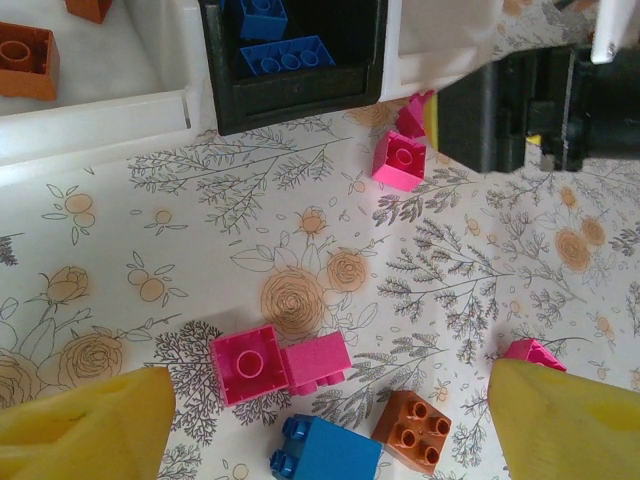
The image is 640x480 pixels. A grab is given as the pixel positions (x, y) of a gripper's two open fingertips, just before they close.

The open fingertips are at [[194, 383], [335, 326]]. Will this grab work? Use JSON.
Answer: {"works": true}

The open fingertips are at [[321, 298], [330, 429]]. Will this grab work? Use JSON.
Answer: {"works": false, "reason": "blocked"}

